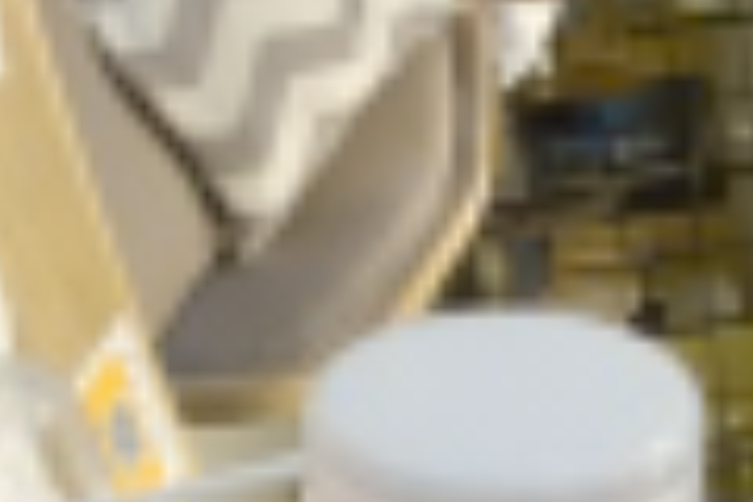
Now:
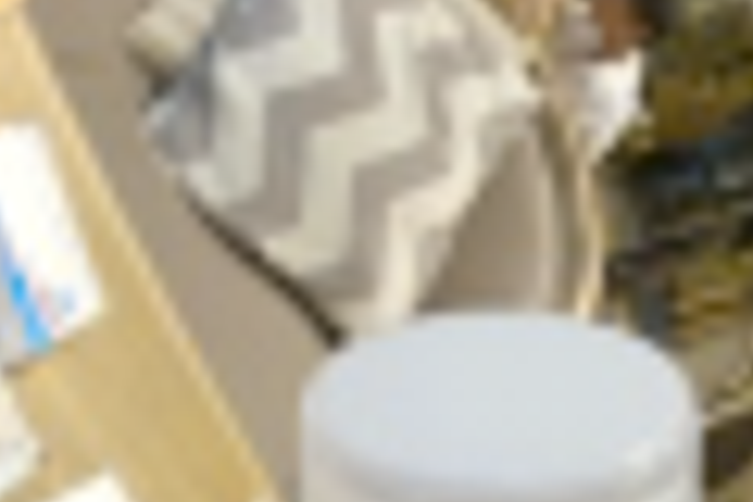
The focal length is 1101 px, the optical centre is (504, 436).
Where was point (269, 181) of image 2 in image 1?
[175, 37]
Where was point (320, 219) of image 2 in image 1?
[219, 83]
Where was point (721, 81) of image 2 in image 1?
[633, 45]
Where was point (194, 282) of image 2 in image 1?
[88, 103]
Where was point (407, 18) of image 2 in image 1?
out of view
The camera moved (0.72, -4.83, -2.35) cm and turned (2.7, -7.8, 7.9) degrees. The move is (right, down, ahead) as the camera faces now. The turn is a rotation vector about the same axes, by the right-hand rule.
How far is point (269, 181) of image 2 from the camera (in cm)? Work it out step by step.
Same point in image 1: (175, 37)
Lens distortion: too large to triangulate
Estimated depth ≈ 110.4 cm
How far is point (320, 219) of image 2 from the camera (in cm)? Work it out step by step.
Same point in image 1: (219, 83)
Lens distortion: too large to triangulate
Estimated depth ≈ 114.5 cm
